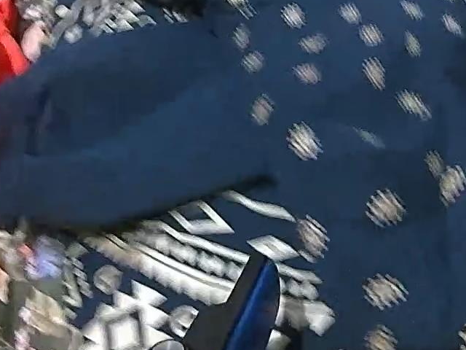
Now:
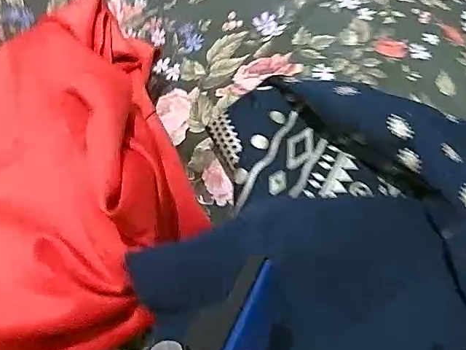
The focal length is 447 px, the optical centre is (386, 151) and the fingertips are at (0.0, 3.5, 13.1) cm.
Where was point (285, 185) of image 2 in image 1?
[82, 35]
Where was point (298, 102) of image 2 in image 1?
out of view
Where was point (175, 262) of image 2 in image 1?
out of view
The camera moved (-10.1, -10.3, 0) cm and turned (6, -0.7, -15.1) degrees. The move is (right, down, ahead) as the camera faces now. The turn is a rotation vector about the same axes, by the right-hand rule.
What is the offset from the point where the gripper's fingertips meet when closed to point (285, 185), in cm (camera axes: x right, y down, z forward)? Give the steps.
In image 1: (82, 35)
Lens distortion: too large to triangulate
Estimated depth ≈ 21.1 cm
Right of the camera = (x − centre x) × depth ÷ focal length = (285 − 386) × 21.1 ÷ 447 = -4.8 cm
Down from the camera = (y − centre y) × depth ÷ focal length = (185 − 151) × 21.1 ÷ 447 = 1.6 cm
Offset = (right, down, depth) − fingertips = (-4.8, 1.6, 21.1) − (0.0, 3.5, 13.1) = (-4.8, -1.9, 8.0) cm
Between the fingers? no
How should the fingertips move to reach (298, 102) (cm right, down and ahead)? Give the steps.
In image 1: out of view, so can't triangulate
Estimated depth ≈ 24.1 cm
Right of the camera = (x − centre x) × depth ÷ focal length = (298 − 386) × 24.1 ÷ 447 = -4.7 cm
Down from the camera = (y − centre y) × depth ÷ focal length = (102 − 151) × 24.1 ÷ 447 = -2.6 cm
Offset = (right, down, depth) − fingertips = (-4.7, -2.6, 24.1) − (0.0, 3.5, 13.1) = (-4.7, -6.1, 11.0) cm
Between the fingers? no
